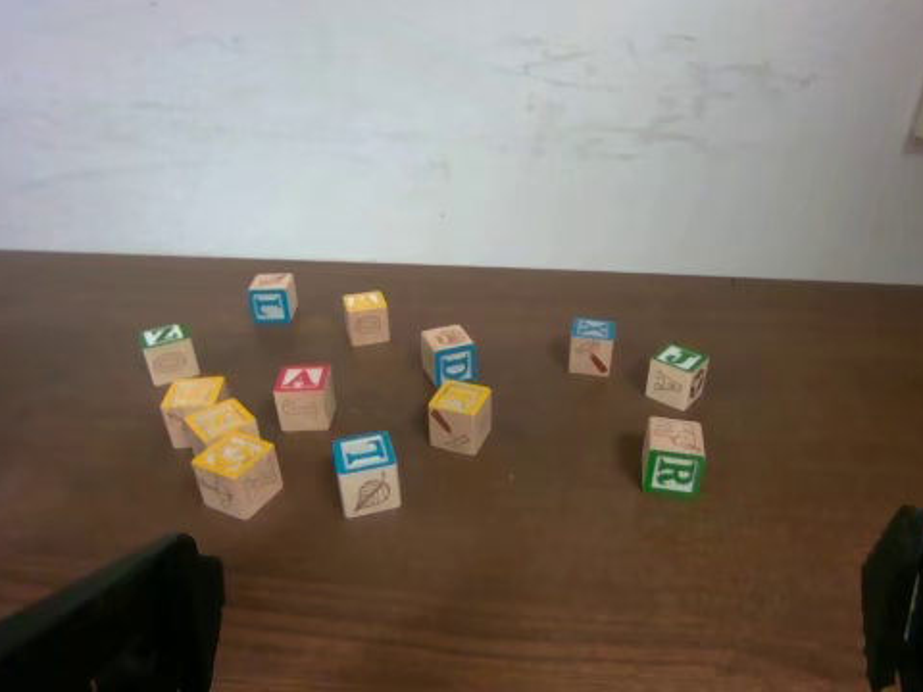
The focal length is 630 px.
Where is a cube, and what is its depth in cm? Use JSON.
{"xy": [364, 452], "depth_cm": 32.9}
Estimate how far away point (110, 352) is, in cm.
47.1
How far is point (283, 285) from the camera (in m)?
0.51
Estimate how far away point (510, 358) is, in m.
0.48
